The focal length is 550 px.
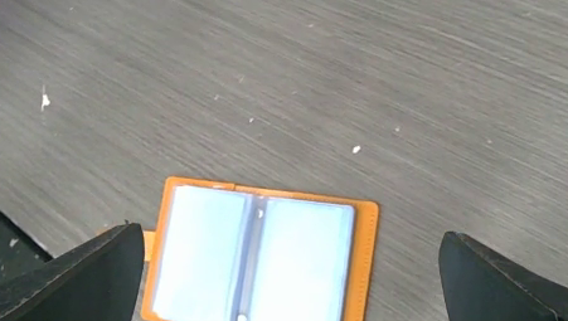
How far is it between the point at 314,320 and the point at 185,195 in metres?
0.127

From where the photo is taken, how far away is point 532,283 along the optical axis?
0.327 feet

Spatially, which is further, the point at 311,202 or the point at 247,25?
the point at 247,25

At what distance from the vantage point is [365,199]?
13.60 inches

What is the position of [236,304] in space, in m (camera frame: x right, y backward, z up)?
(-0.031, -0.356, -0.095)

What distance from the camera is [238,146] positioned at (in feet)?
1.271

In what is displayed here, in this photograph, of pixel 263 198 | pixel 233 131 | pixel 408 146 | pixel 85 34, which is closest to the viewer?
pixel 408 146

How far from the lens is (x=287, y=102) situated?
1.247ft

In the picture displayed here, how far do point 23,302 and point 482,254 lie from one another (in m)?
0.091

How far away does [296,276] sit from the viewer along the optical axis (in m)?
0.344

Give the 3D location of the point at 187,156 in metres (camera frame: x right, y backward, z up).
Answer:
(-0.071, -0.402, 0.002)

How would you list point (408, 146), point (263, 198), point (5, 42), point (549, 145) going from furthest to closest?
point (5, 42) > point (263, 198) > point (408, 146) > point (549, 145)

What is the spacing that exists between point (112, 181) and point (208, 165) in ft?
0.278

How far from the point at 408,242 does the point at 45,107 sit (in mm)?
323

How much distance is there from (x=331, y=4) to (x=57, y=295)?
32.1 centimetres

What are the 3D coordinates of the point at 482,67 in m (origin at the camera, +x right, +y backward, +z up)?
(0.123, -0.334, 0.057)

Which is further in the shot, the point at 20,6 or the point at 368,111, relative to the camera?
the point at 20,6

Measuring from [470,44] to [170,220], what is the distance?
23.3 centimetres

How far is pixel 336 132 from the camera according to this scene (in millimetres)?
362

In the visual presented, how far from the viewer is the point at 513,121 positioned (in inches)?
12.64

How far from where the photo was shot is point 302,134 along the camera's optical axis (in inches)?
14.60

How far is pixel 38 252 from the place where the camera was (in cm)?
44.1

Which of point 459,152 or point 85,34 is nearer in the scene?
point 459,152
